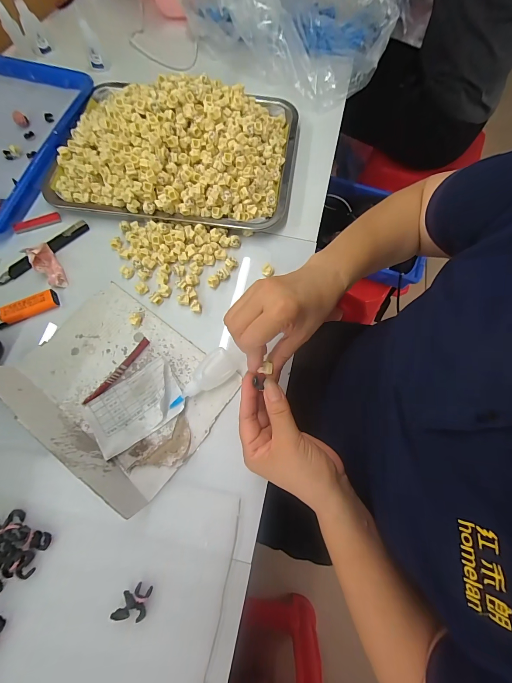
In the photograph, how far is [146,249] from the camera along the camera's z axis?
1.324 ft

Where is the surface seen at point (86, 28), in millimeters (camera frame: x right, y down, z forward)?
(-285, -525, 508)

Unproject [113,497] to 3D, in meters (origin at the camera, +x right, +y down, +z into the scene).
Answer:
(-0.136, 0.150, 0.269)

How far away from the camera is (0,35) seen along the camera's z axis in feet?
1.80

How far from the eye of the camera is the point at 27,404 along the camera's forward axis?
1.016 feet

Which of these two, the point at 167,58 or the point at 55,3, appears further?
the point at 55,3

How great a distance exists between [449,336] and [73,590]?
418 millimetres

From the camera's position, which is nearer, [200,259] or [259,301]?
[259,301]

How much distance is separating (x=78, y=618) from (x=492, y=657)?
0.34 metres

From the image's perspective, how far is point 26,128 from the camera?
483 mm

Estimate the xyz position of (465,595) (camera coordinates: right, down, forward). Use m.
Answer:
(0.127, 0.155, 0.167)

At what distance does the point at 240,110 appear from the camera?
1.388 feet

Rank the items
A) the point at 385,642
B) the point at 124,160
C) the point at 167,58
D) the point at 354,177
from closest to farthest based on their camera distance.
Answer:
the point at 385,642
the point at 124,160
the point at 167,58
the point at 354,177

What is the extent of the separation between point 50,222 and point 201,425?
0.38 metres

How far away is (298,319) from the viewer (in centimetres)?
24.1

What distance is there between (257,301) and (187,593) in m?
0.29

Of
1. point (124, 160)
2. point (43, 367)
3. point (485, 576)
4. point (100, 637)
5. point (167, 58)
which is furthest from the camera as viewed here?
point (167, 58)

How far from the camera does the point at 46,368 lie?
35.3 centimetres

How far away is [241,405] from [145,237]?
0.935 ft

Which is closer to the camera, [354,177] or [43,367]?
[43,367]

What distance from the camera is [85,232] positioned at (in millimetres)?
427

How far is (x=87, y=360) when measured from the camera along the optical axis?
0.36 m

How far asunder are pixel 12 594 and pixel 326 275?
1.425 feet
